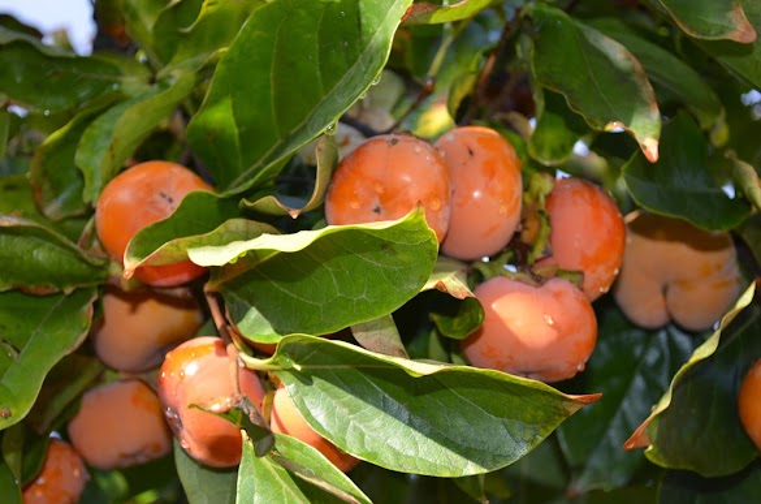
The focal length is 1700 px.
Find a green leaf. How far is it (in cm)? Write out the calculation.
Pixel: (416, 408)
Edges: (279, 377), (549, 431)
Size in the image = √((549 − 279)² + (431 − 377)²) = 275 px
Actual size ≈ 14.0 cm
Depth = focal length × actual size ÷ size in the image = 1700 × 14.0 ÷ 275 = 86.5 cm
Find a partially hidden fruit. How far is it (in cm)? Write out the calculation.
Pixel: (532, 328)
Edges: (465, 339), (596, 332)
Size in the image = √((596 − 465)² + (339 − 332)²) = 131 px
Actual size ≈ 7.3 cm
Depth = focal length × actual size ÷ size in the image = 1700 × 7.3 ÷ 131 = 94.7 cm
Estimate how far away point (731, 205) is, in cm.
101.7
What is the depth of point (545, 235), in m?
0.985
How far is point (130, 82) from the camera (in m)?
1.060
